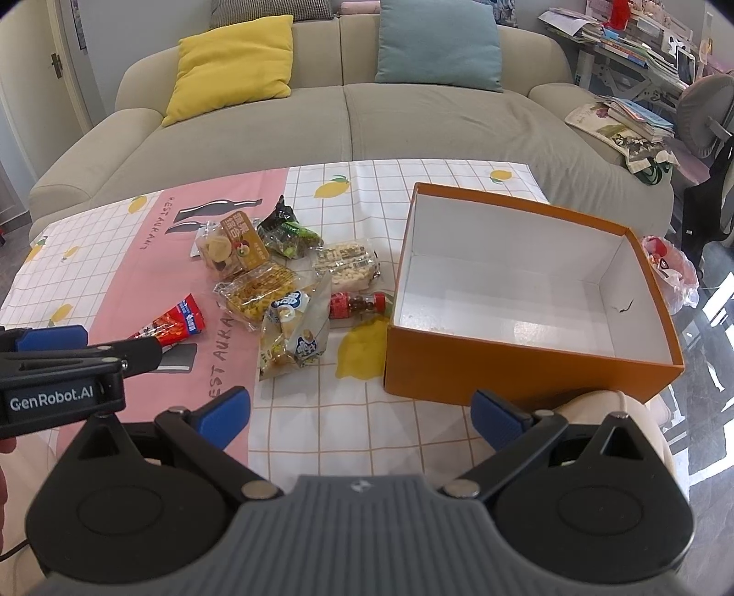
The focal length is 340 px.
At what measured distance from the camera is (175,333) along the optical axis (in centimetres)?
37.8

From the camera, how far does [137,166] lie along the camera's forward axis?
734mm

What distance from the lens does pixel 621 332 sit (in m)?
0.341

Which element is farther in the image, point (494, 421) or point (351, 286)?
point (351, 286)

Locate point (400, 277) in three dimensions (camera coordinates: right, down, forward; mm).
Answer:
(33, -27, 291)

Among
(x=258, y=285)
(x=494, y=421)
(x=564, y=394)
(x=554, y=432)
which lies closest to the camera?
(x=554, y=432)

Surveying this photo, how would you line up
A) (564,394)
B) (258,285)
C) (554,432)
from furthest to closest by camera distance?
(258,285), (564,394), (554,432)

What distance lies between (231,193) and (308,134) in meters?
0.273

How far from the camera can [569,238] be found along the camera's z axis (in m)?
0.375

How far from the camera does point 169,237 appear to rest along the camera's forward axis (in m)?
0.517

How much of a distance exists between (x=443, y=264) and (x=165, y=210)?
1.734ft

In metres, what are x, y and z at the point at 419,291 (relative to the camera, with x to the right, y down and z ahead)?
(0.070, -0.022, 0.422)

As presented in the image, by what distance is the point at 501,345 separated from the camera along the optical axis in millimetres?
238

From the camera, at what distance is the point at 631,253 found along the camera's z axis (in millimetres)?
331

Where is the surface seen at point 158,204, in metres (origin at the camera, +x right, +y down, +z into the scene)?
(-0.419, -0.217, 0.593)

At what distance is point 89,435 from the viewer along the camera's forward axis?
6.3 cm

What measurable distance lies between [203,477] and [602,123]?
4.088ft

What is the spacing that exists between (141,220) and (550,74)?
1537 mm

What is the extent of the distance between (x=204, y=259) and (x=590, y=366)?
447mm

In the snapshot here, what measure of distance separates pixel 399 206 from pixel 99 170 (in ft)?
2.991

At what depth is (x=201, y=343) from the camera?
0.384 m

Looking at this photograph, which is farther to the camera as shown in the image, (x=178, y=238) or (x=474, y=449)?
(x=178, y=238)

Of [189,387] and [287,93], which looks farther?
[287,93]
